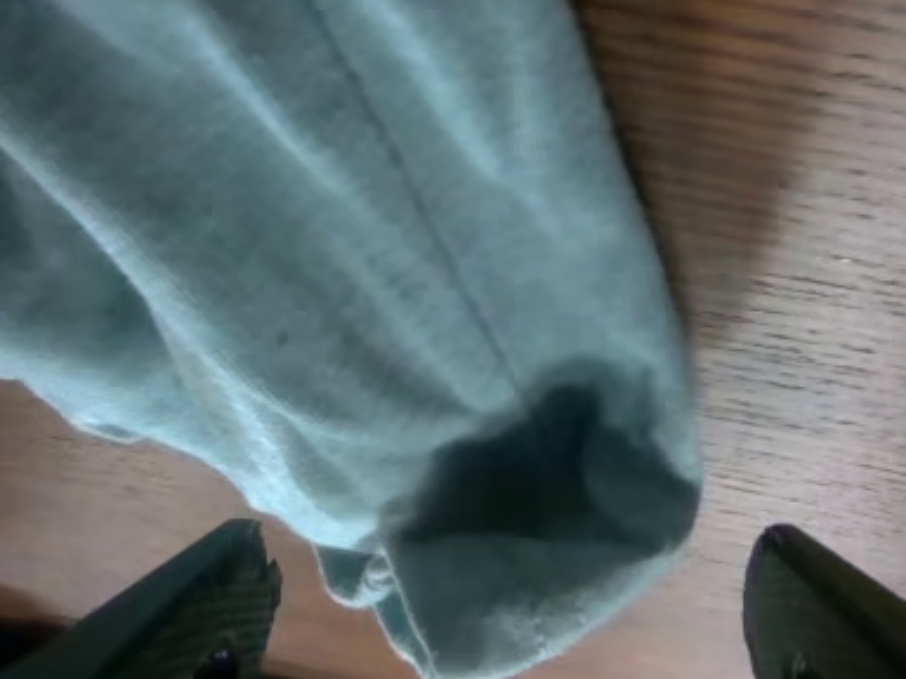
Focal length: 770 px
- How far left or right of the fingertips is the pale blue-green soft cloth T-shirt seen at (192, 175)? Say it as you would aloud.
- Left by twenty-nine millimetres
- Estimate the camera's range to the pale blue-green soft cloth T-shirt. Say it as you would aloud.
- Seventy millimetres
